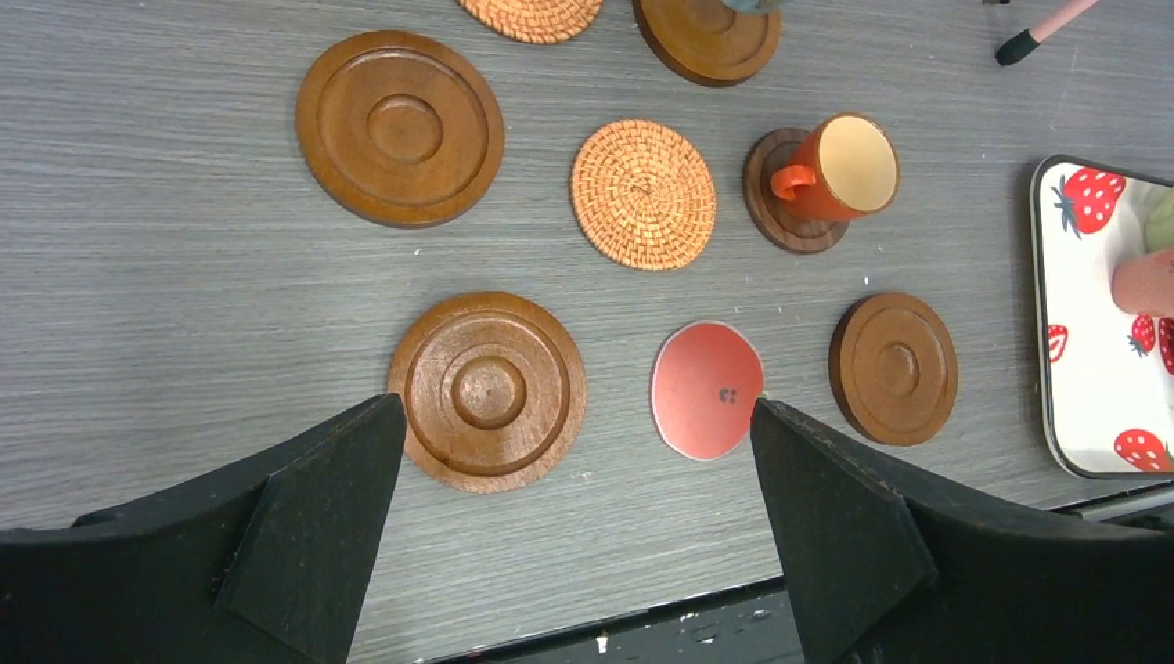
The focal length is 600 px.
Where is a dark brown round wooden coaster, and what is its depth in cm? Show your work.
Location: (402, 127)
Edge pixels: (298, 128), (503, 128)
Size in the image = 503 − 298 = 205 px
Physical size ≈ 10.8 cm
Depth = focal length × physical size / size in the image = 600 × 10.8 / 205 = 31.6 cm
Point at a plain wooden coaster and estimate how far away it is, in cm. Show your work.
Location: (890, 358)
Edge pixels: (893, 293), (893, 444)
Size in the image = 444 − 293 = 151 px
Physical size ≈ 10.7 cm
Depth = focal length × physical size / size in the image = 600 × 10.7 / 151 = 42.5 cm
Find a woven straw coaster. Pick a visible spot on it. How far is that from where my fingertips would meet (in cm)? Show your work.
Where the fingertips would meet: pixel (573, 406), depth ≈ 14.9 cm
Woven straw coaster: pixel (641, 180), depth ≈ 37.3 cm
Ahead = object depth − fingertip depth = 37.3 − 14.9 = 22.4 cm
Right of the fingertips ≈ 3.8 cm
Down from the fingertips ≈ -11.4 cm
Total distance = √(ahead² + right² + down²) = √(22.4² + 3.8² + (-11.4)²) = 25.4 cm
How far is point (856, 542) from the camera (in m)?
0.091
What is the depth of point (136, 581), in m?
0.061
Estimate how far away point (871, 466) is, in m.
0.094
